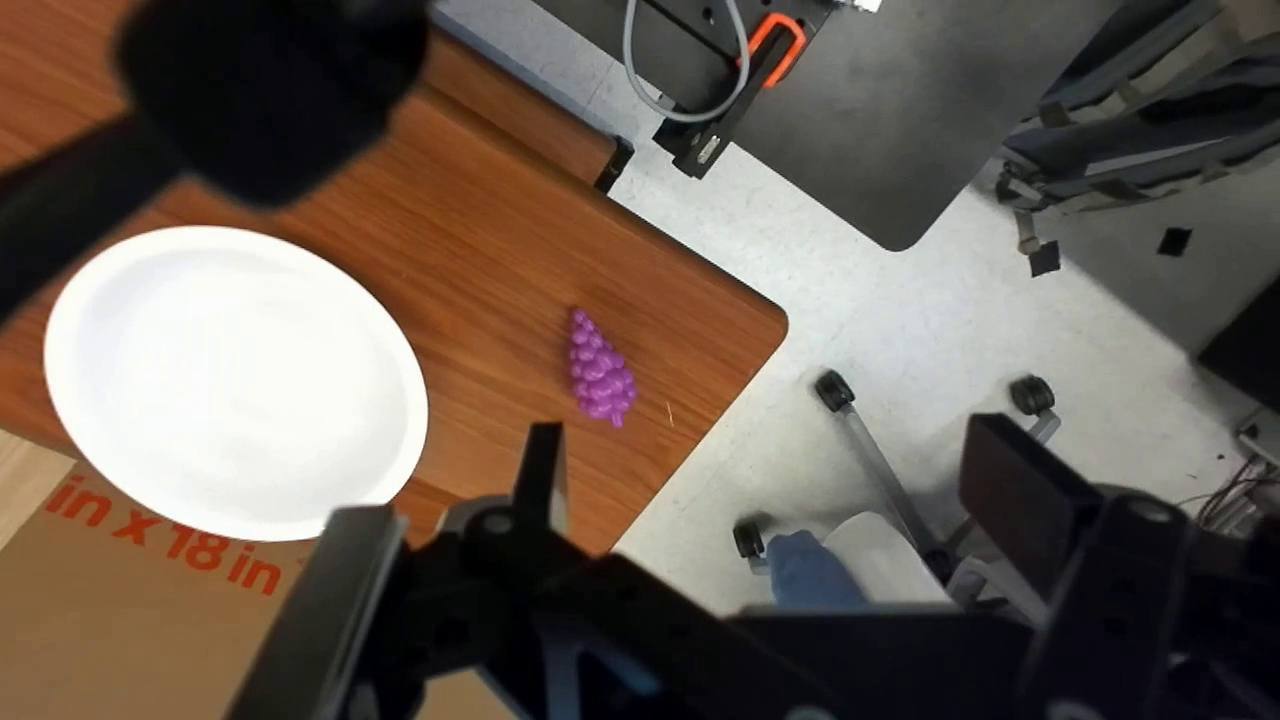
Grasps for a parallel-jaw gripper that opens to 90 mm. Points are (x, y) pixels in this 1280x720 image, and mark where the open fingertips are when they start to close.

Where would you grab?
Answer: [[558, 368], [641, 353]]

